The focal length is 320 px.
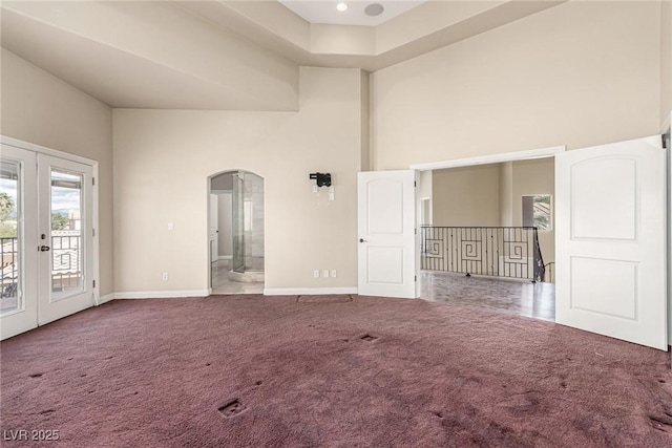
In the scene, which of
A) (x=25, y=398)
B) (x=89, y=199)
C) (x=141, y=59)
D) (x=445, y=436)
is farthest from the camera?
(x=89, y=199)

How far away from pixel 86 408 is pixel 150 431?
616 mm

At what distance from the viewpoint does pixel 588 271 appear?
11.9ft

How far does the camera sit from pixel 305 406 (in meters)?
2.16

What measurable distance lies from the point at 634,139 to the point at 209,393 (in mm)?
4719

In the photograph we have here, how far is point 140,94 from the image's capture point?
4684 millimetres

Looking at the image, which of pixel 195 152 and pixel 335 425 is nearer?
pixel 335 425

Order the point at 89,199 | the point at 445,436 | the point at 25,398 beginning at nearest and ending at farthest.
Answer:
the point at 445,436
the point at 25,398
the point at 89,199

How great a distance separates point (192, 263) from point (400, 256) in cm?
344

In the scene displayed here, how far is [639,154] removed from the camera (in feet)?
10.6

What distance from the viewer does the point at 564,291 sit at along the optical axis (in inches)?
151

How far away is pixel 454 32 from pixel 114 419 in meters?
5.53

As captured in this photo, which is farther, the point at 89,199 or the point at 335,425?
the point at 89,199

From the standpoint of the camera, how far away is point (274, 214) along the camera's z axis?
216 inches

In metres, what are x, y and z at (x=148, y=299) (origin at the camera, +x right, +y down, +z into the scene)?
(-3.00, 1.21, 5.19)

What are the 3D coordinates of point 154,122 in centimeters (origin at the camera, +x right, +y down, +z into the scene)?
(-297, -167, 530)

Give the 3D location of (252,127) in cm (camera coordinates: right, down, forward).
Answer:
(-141, -163, 545)

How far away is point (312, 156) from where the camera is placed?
18.0 feet

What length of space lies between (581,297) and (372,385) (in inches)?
112

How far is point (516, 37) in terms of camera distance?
14.0 feet

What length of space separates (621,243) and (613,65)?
1974 mm

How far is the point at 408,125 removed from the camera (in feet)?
17.3

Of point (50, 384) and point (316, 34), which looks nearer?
point (50, 384)
